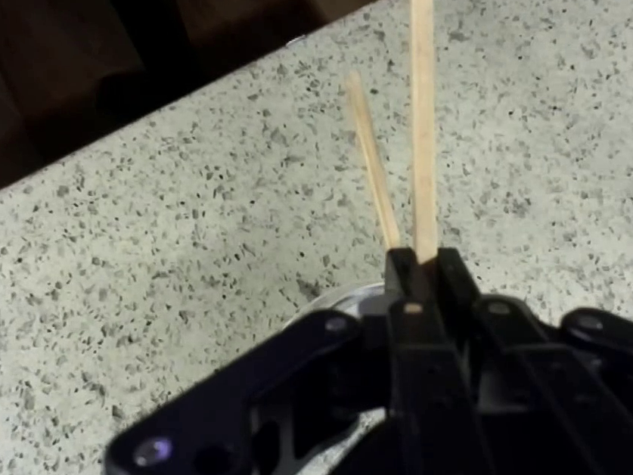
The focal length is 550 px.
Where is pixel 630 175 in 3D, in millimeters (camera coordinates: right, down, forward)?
(156, -31, 273)

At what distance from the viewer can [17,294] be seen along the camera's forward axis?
0.25 m

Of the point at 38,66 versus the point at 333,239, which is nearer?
the point at 333,239

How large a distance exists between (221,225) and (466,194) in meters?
0.12

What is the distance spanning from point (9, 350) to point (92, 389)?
41mm

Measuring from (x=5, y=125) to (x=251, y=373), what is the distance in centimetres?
101.6

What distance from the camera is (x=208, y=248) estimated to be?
25.9 cm

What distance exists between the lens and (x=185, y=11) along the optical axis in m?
1.30

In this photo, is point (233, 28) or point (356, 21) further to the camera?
point (233, 28)

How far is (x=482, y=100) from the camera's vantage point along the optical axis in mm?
284

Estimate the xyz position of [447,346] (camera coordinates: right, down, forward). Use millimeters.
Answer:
(25, 21, 107)

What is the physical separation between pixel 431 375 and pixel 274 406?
0.03 m

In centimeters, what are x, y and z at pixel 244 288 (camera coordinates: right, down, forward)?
(-3.3, 2.3, 25.4)

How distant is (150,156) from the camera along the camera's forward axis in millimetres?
271

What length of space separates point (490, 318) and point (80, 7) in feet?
4.59

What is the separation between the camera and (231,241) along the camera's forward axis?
0.26m

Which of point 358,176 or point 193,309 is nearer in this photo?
point 193,309

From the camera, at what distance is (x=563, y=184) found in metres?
0.27

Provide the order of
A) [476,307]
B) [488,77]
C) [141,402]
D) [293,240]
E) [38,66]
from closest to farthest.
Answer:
[476,307] → [141,402] → [293,240] → [488,77] → [38,66]

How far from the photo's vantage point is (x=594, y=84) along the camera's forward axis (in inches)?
11.32

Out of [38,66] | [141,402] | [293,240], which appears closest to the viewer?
[141,402]

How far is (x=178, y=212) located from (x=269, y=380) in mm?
176

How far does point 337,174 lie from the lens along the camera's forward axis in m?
0.27
